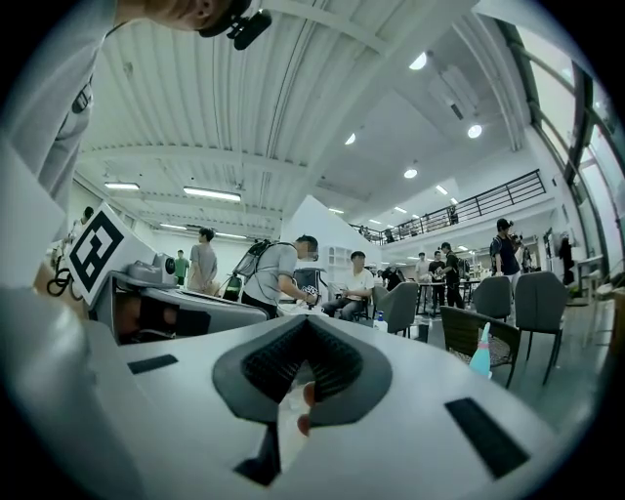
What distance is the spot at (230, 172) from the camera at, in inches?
94.2in
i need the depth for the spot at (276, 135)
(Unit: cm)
167.3cm
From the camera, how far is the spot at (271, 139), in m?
1.725m
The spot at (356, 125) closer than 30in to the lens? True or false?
false
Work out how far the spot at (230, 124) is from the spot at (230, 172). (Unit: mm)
1081mm
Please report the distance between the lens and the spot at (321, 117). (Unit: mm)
1400mm
